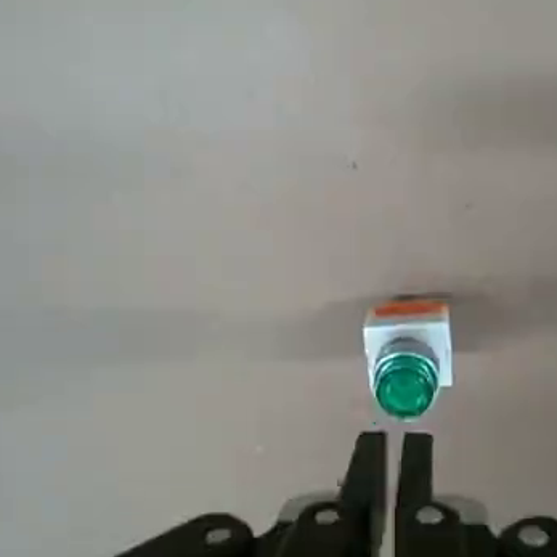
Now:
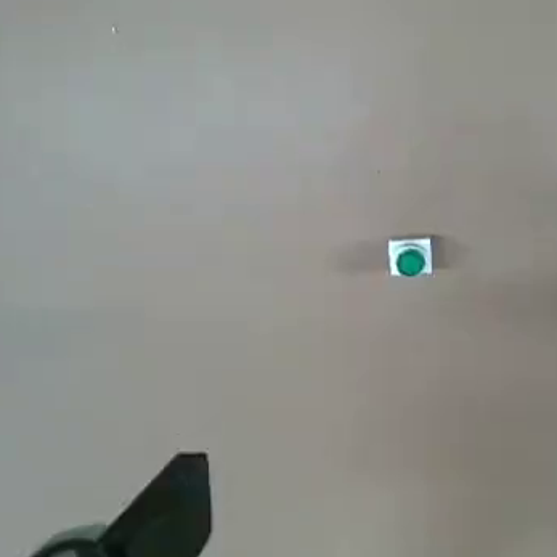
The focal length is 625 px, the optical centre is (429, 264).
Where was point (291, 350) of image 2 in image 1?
[203, 488]
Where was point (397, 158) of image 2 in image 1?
[381, 148]
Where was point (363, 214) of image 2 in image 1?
[319, 255]
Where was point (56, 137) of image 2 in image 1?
out of view
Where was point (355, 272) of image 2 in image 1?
[309, 358]
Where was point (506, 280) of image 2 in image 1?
out of view
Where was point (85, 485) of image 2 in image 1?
out of view
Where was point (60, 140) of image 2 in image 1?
out of view
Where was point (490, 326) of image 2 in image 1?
[555, 449]
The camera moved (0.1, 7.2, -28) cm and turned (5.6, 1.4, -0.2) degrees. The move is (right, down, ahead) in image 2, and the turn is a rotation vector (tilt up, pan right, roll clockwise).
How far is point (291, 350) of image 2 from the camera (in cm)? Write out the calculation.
In image 1: (203, 488)
Lens distortion: small
Without the rotation = (203, 488) rotated by (-5.6, -1.4, 0.2) degrees = (175, 561)
Shift in y = 561 − 350 = 211 px
Pixels from centre = 561 − 264 = 297 px
Depth = (focal length × move down − pixels from centre × move ahead) / shift = (625 × 7.2 − 297 × (-28)) / 211 = (4500 − (-8316)) / 211 = 12816 / 211 = 60.7 cm
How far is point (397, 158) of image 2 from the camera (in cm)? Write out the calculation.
In image 1: (381, 148)
Lens distortion: small
Without the rotation = (381, 148) rotated by (-5.6, -1.4, 0.2) degrees = (367, 210)
Shift in y = 210 − 158 = 52 px
Pixels from centre = 210 − 264 = -54 px
Depth = (focal length × move down − pixels from centre × move ahead) / shift = (625 × 7.2 − (-54) × (-28)) / 52 = (4500 − 1512) / 52 = 2988 / 52 = 57.5 cm
